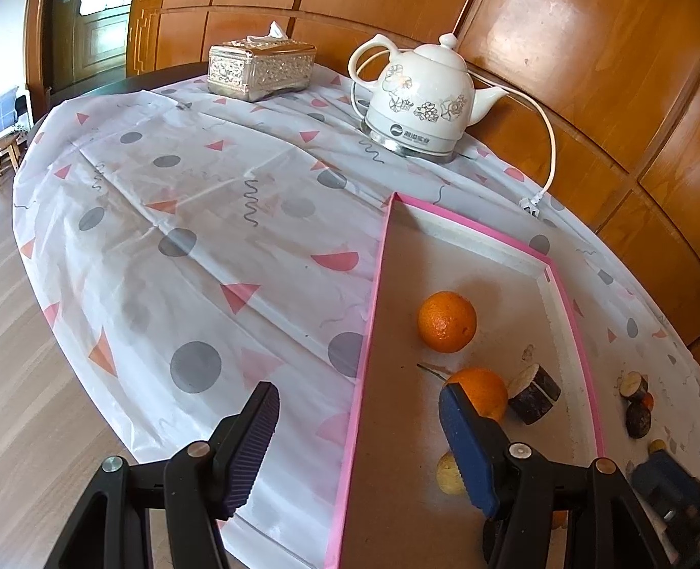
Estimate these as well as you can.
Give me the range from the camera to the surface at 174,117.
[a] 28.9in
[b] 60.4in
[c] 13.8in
[c]
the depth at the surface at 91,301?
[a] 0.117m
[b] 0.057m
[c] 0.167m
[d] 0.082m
[c]
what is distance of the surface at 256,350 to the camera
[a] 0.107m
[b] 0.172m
[b]
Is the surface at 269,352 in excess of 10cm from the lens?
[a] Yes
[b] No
[a]
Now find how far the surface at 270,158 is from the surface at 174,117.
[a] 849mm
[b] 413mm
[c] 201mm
[c]
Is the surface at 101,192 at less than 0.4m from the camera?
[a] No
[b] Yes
[b]
